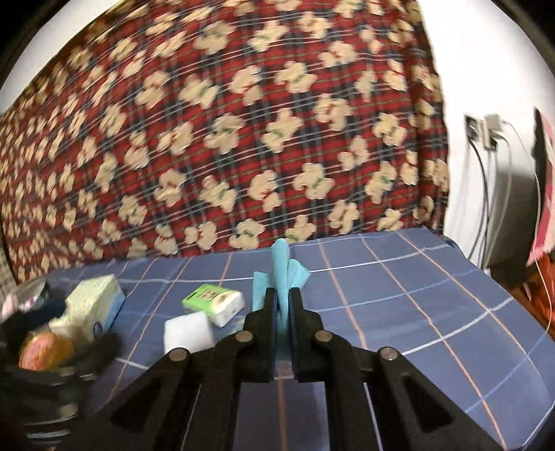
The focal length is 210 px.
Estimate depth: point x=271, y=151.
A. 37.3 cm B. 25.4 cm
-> A
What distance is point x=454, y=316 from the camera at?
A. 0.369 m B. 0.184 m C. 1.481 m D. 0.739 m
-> B
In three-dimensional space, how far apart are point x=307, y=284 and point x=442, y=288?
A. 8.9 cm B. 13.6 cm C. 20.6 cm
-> C
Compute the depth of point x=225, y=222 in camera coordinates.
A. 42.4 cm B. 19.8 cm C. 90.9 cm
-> A
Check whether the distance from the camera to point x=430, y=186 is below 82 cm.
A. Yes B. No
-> A
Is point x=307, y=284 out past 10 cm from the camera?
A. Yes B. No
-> A
